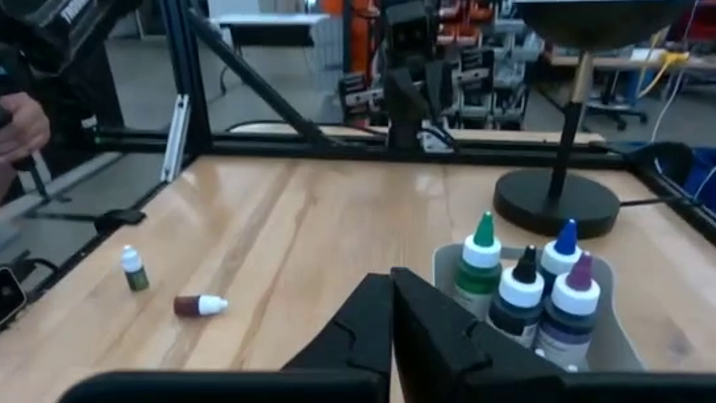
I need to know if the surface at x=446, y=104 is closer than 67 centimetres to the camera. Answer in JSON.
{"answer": true}
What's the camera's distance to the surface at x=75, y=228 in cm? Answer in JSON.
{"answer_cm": 196.7}
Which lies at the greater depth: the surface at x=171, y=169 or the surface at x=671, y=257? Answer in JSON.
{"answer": "surface at x=171, y=169"}
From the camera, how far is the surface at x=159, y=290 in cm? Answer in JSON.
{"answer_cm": 42.5}
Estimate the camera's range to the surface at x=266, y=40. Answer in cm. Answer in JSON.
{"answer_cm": 374.5}
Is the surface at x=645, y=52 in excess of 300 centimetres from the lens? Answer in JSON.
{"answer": false}
